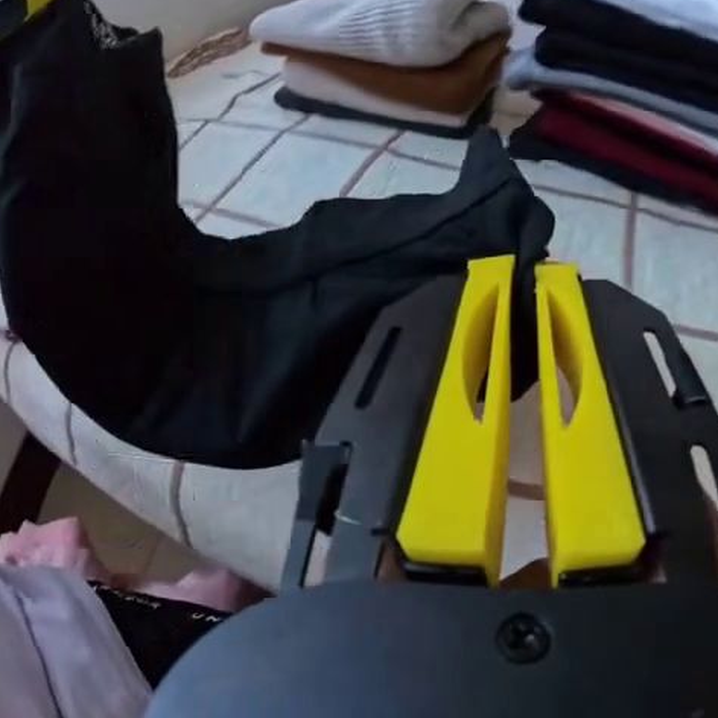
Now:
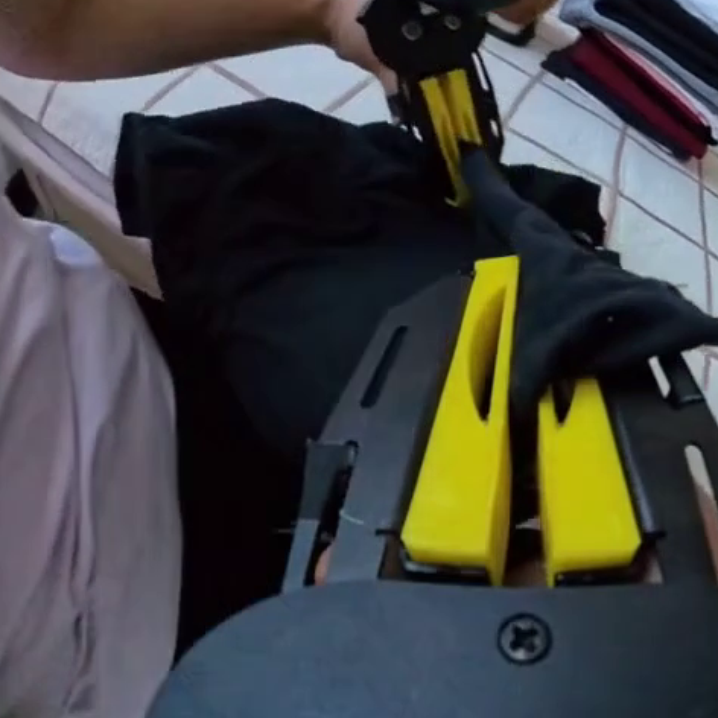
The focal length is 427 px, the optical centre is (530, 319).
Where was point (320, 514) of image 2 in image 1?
on the gripper
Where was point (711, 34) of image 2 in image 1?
[701, 43]
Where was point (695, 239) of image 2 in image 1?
out of view
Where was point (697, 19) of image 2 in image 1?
[675, 29]
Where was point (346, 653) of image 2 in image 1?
on the gripper
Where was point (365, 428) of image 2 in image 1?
on the gripper
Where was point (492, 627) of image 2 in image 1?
on the gripper
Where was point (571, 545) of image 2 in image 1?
on the gripper
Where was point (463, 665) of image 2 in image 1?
on the gripper
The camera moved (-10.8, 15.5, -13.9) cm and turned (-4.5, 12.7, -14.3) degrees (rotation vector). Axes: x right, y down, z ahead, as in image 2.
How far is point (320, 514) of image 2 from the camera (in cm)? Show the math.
In image 1: it moves with the camera, so can't triangulate
Estimated depth ≈ 6.3 cm
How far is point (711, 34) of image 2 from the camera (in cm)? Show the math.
In image 1: (701, 43)
Lens distortion: too large to triangulate
Estimated depth ≈ 53.1 cm
